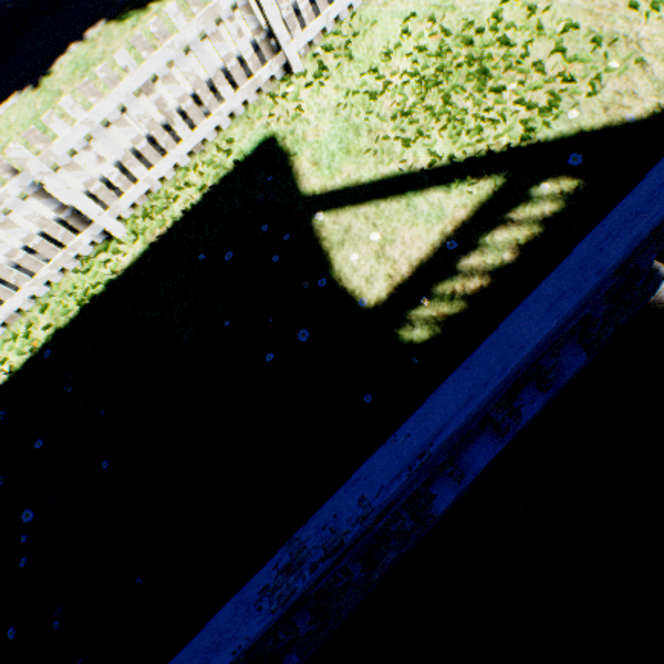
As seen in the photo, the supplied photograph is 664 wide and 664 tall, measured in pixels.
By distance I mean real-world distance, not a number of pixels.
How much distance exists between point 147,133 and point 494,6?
3.81 metres

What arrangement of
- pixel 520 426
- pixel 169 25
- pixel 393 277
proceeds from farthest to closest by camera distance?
pixel 169 25 → pixel 393 277 → pixel 520 426

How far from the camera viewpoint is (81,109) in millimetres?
3978

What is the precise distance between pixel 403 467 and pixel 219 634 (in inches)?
23.5

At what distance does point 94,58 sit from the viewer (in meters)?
6.27

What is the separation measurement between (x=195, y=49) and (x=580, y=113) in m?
3.35

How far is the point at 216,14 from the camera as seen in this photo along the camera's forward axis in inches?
161

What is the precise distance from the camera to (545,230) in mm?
3505

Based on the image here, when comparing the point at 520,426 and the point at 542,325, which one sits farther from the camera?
the point at 520,426

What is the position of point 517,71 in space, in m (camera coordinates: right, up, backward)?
(1.60, 2.25, -4.02)

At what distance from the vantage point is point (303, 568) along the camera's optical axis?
48.8 inches

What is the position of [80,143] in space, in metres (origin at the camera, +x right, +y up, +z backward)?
(-2.20, 1.66, -4.15)

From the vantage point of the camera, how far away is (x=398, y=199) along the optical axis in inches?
158

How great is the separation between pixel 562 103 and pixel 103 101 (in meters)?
3.82

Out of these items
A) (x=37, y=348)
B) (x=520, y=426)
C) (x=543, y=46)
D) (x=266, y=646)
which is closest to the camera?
(x=266, y=646)

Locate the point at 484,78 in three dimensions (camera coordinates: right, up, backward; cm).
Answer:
(133, 223, -411)

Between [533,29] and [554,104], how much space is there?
973mm

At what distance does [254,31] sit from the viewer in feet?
14.6

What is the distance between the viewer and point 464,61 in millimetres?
4242

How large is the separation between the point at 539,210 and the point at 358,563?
2.82 metres

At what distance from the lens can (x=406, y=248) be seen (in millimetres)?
3829

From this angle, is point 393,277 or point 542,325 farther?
point 393,277

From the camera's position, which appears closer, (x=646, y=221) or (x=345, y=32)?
(x=646, y=221)
